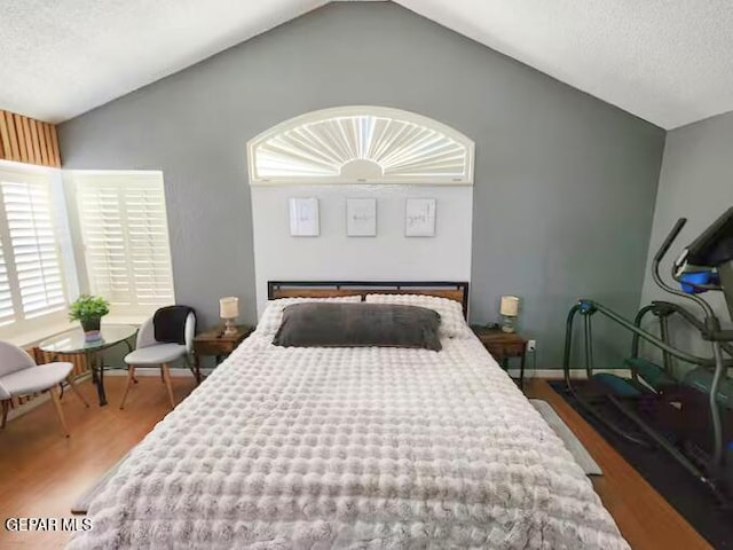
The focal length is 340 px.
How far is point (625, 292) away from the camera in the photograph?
3.09 metres

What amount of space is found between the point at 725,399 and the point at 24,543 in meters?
3.70

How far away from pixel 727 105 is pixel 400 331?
263cm

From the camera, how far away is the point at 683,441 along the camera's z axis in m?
2.21

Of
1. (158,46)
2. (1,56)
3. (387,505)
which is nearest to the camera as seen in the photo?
(387,505)

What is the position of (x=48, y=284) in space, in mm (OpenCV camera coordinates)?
(-2771, 85, 2977)

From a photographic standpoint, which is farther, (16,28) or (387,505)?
(16,28)

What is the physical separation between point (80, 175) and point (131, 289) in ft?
3.59

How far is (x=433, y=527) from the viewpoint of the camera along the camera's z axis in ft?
3.48

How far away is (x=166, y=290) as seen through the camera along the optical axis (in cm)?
324

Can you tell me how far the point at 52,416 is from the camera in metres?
2.65

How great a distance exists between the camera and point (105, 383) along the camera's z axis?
318 cm

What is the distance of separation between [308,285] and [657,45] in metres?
2.84

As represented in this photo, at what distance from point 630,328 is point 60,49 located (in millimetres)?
4165

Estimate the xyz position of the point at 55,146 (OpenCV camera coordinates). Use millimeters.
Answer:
(-2659, -1102, 2920)

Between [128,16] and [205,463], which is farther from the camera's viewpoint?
[128,16]

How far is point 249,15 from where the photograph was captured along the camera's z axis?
248 cm

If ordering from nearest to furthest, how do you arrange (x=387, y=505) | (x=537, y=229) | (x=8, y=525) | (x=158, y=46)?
1. (x=387, y=505)
2. (x=8, y=525)
3. (x=158, y=46)
4. (x=537, y=229)

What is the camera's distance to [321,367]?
2014 mm

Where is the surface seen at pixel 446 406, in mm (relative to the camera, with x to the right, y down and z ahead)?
(365, 601, 1563)

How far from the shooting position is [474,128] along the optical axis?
113 inches

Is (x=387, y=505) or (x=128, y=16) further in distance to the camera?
(x=128, y=16)

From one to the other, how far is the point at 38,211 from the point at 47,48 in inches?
55.1
